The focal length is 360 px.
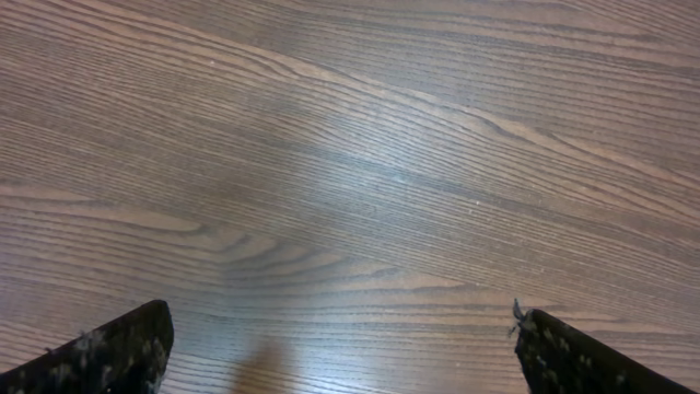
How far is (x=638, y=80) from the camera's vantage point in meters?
0.351

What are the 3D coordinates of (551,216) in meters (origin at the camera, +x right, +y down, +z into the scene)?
(0.200, 0.018, 0.352)

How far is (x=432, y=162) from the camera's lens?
33.5cm

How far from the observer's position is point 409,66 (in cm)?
32.5

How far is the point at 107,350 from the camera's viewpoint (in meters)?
0.070

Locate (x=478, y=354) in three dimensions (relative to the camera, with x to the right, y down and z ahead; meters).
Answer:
(0.128, 0.157, 0.355)

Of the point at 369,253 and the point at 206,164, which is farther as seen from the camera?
the point at 369,253

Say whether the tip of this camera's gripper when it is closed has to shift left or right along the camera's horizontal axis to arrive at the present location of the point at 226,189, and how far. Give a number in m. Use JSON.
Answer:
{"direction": "left", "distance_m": 0.110}

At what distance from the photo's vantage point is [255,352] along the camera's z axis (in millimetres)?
331

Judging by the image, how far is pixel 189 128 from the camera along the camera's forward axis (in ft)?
1.012

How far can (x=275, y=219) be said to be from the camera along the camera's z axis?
32.3cm

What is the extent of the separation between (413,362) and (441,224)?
0.139 meters

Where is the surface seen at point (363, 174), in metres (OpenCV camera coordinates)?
(0.011, -0.021, 0.328)

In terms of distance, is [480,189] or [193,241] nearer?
[193,241]

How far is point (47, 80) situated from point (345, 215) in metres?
0.275

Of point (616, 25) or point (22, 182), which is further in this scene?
point (616, 25)

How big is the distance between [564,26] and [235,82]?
12.37 inches

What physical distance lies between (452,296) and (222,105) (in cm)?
27.8

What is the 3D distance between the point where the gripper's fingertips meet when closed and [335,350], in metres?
0.269

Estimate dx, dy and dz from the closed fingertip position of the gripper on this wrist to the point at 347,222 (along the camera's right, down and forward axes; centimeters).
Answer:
(-0.3, -1.1, 23.5)

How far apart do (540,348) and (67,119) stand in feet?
1.215

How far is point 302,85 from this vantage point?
316mm

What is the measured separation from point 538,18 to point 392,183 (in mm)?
211

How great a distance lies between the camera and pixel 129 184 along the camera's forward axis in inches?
12.08

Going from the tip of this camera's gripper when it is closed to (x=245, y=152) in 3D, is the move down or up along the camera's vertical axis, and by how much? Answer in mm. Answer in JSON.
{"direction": "up", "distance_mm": 74}
